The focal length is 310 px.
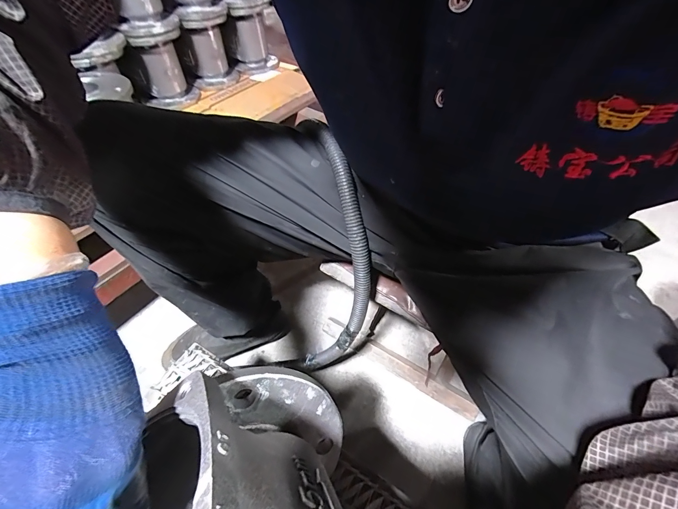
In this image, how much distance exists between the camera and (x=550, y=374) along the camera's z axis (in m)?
0.231

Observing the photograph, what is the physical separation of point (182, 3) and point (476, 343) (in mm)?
1187

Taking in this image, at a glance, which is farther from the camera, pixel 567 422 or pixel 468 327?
pixel 468 327

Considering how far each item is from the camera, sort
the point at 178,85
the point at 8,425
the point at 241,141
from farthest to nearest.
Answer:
the point at 178,85
the point at 241,141
the point at 8,425

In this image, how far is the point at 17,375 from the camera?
14.5 centimetres

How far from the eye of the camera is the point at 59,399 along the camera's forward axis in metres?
0.151

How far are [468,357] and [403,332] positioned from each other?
15.52 inches

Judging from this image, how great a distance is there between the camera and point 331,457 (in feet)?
0.977

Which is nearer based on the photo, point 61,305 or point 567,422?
point 61,305

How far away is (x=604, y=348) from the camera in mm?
217

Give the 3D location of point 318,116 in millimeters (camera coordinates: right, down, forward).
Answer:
(-70, -472, 1067)

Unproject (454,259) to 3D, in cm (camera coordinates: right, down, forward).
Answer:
(11.6, 0.5, 31.0)

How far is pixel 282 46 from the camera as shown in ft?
5.892

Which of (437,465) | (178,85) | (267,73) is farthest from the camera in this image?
(267,73)

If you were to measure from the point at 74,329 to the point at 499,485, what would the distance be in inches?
16.01

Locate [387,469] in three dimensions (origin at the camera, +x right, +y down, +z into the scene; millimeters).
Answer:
(80, 352, 509)

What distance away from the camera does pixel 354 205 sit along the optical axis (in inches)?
14.03

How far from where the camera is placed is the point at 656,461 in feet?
0.493

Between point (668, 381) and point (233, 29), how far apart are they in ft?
4.567

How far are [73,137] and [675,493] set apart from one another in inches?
13.39

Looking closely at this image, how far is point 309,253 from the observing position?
0.440m

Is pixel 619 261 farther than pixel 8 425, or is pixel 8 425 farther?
pixel 619 261

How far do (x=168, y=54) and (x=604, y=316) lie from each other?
117.3 centimetres
